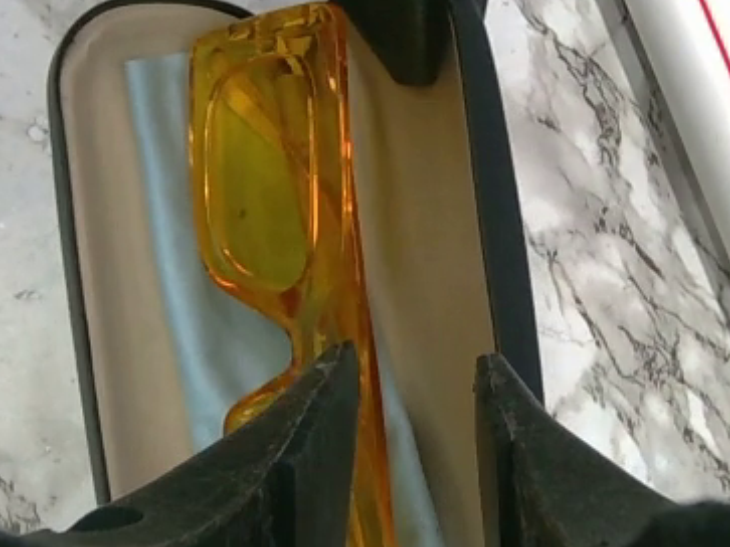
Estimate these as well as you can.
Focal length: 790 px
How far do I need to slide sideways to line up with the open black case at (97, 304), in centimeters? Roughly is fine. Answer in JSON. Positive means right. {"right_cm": -7}
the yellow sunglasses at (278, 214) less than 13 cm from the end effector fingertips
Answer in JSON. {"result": true}
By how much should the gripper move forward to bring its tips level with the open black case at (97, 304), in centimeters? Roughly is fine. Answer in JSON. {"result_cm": 2}
